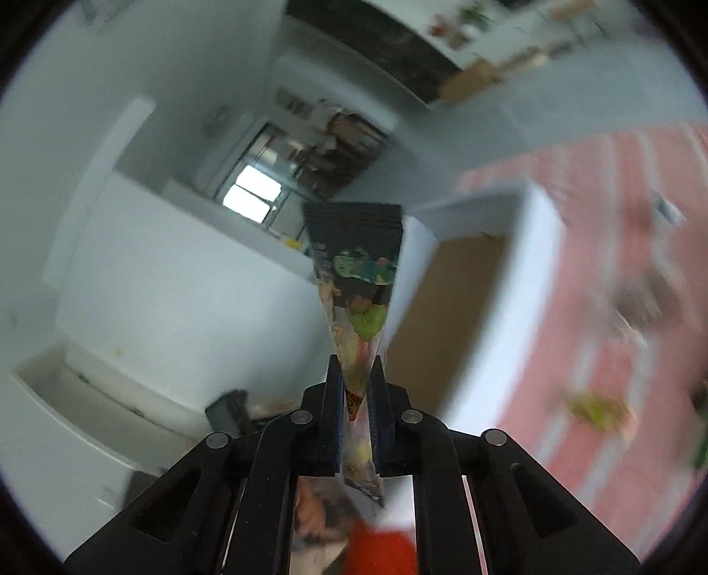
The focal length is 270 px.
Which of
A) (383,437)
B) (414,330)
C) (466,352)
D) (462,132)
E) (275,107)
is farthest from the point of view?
(275,107)

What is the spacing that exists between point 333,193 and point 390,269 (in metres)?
4.597

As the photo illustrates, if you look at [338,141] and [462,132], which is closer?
[462,132]

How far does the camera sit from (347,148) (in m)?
3.740

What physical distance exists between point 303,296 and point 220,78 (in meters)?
2.836

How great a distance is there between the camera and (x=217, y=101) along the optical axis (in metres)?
2.494

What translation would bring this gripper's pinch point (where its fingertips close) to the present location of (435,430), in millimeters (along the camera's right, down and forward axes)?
(22, 3, -62)

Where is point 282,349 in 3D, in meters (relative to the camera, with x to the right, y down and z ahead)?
(-0.520, 0.435, 1.954)

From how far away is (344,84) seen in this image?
3.315m

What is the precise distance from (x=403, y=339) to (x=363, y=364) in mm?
444

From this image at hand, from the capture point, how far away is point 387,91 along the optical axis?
3.168 m

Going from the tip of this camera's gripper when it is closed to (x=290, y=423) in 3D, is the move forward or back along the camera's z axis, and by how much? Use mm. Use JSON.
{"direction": "back", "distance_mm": 61}

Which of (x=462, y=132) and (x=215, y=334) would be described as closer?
(x=215, y=334)

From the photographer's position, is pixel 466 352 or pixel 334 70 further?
pixel 334 70

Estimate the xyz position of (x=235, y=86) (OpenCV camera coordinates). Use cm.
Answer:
(-153.4, -269.9, 254.8)

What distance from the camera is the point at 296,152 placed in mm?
3967

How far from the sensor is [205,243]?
166.0 cm

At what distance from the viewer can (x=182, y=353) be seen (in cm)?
162.6

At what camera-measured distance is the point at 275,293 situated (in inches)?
75.27

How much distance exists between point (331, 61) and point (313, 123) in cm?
109.8

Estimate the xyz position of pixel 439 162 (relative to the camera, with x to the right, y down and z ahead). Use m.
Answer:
(0.756, -1.112, 2.071)

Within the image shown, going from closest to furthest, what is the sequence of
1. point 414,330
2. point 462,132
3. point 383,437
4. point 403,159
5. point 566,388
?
point 383,437
point 566,388
point 414,330
point 462,132
point 403,159

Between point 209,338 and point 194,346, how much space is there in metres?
0.126

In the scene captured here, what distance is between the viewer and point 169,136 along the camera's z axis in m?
2.132

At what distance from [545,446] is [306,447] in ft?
1.002

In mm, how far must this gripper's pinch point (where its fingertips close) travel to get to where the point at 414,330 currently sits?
395

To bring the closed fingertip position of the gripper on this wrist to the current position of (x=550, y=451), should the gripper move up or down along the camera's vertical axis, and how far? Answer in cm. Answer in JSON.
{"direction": "down", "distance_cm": 14.3}
